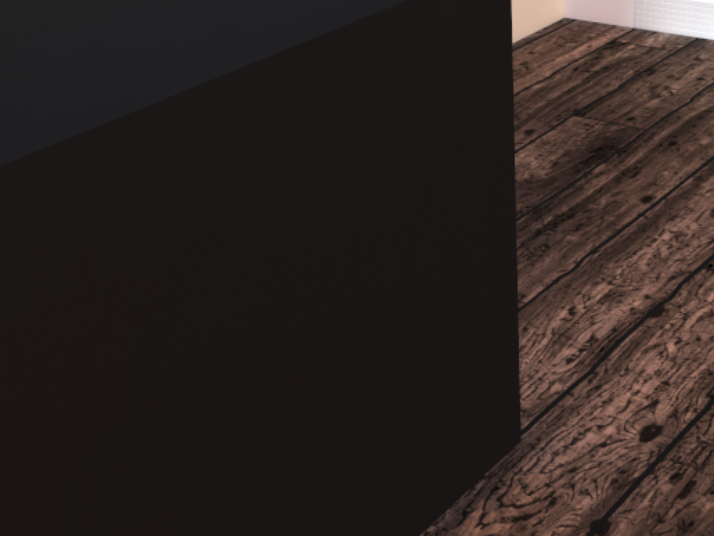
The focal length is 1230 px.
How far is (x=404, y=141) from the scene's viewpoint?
4.70ft

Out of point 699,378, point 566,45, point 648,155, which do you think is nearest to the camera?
point 699,378

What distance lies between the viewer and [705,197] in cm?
264

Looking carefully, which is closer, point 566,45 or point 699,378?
point 699,378

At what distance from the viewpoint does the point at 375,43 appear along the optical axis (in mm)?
1337

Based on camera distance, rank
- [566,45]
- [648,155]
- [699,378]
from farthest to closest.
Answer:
[566,45]
[648,155]
[699,378]

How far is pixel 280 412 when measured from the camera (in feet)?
4.60

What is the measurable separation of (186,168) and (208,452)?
328mm

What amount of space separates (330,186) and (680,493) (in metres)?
0.79

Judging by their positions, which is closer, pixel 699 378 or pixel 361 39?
pixel 361 39

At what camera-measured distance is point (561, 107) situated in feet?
10.5

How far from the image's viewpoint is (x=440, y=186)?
152 centimetres

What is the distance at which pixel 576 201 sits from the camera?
267cm

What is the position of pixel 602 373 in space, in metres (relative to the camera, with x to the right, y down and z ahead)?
(0.42, 0.18, 2.07)

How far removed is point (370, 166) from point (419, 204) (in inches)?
4.9

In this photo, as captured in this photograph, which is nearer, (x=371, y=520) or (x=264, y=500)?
(x=264, y=500)

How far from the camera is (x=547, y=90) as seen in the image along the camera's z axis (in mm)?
3304

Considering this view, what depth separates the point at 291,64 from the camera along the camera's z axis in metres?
1.24

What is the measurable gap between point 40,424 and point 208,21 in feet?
1.55

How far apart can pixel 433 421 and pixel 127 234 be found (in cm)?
68

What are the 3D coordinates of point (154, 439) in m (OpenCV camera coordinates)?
(-0.20, 0.17, 1.25)

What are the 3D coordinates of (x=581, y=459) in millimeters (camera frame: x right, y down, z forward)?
(346, 293, 1875)

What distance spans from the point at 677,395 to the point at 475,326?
0.49m
